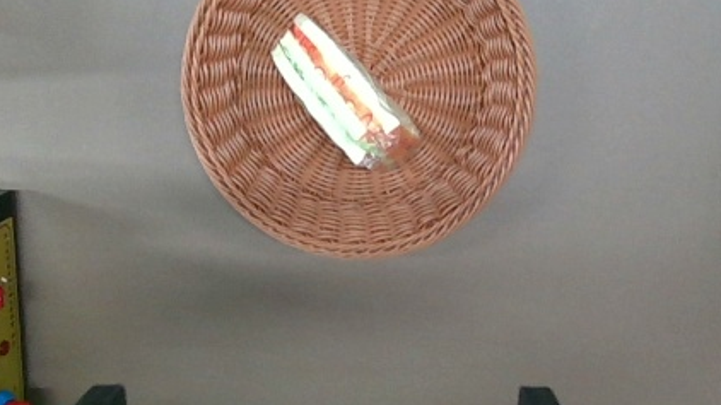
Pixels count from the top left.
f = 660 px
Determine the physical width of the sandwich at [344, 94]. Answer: 5.3 centimeters
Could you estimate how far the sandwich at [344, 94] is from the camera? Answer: 50.6 centimeters
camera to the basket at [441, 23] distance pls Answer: 57.8 centimeters
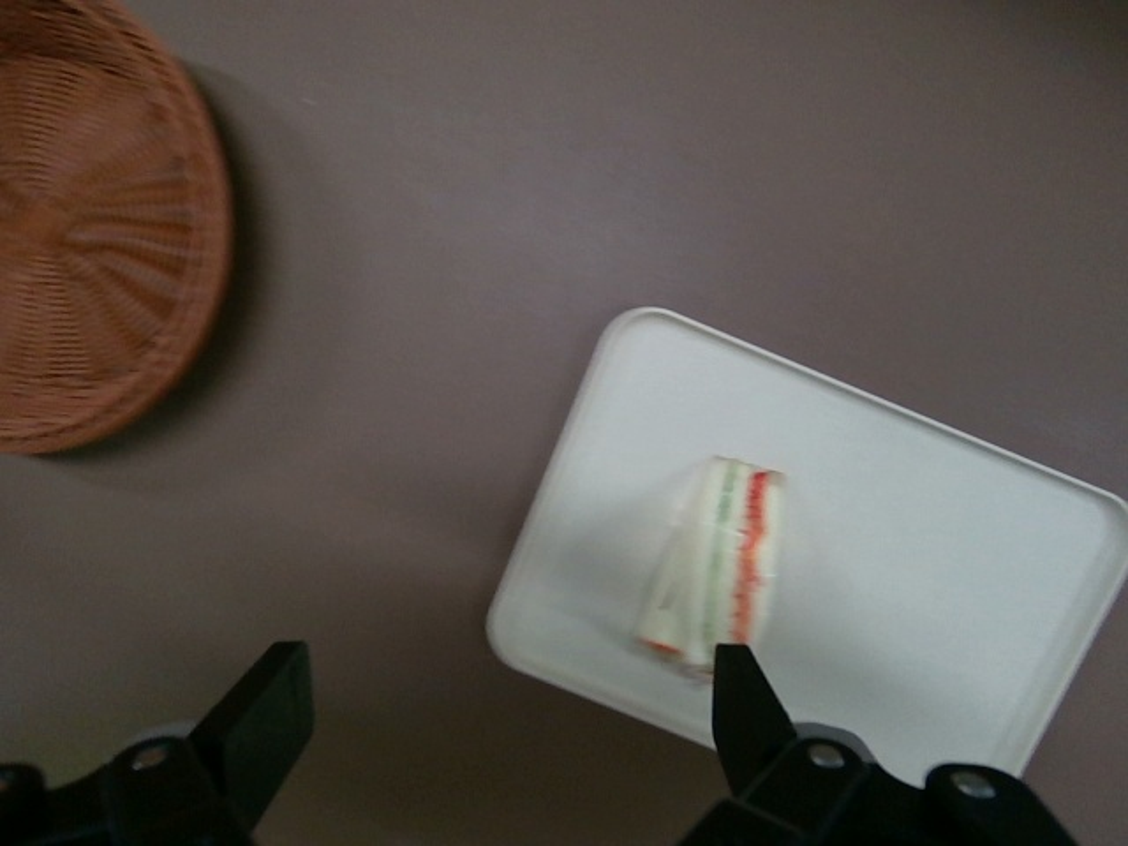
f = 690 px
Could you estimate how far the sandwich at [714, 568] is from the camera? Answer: 46.2 centimeters
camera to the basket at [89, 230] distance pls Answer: 45.2 centimeters
